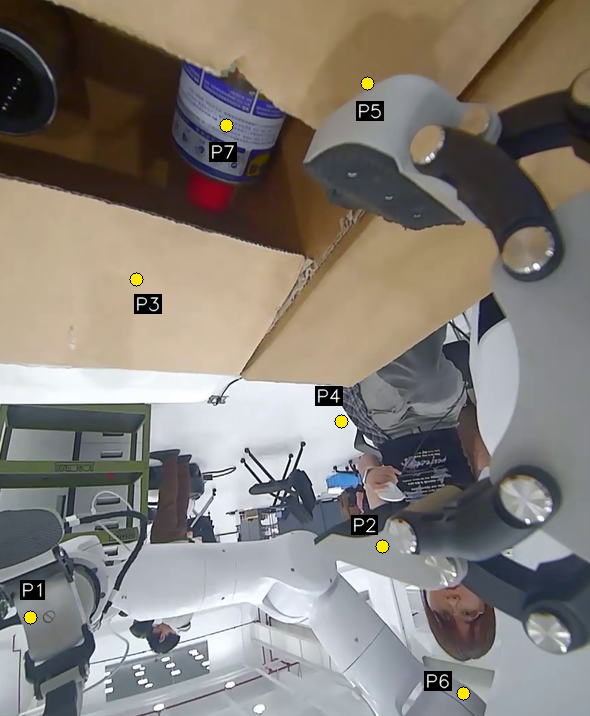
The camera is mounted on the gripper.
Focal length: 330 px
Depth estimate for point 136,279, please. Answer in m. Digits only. 0.168
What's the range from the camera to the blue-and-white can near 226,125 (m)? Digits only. 0.181
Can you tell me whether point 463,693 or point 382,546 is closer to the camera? point 382,546
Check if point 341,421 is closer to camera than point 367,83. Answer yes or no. no
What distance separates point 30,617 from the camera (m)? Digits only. 0.230
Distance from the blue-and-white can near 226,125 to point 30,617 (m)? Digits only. 0.371
